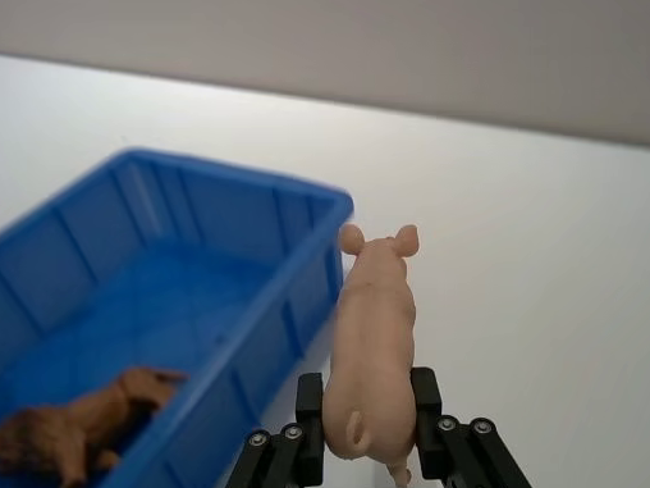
How far are the surface at (352,377) and the surface at (280,181) from each other?
(A) 36.2 cm
(B) 74.1 cm
(C) 17.7 cm
Answer:
(C)
How far are the surface at (521,27) and the surface at (122,204) from each other?
(A) 35.0 cm
(B) 23.2 cm
Answer:
(A)
How far are the surface at (499,105) and the surface at (138,445) from each other?
(A) 24.6 cm
(B) 42.4 cm
(C) 73.0 cm
Answer:
(B)
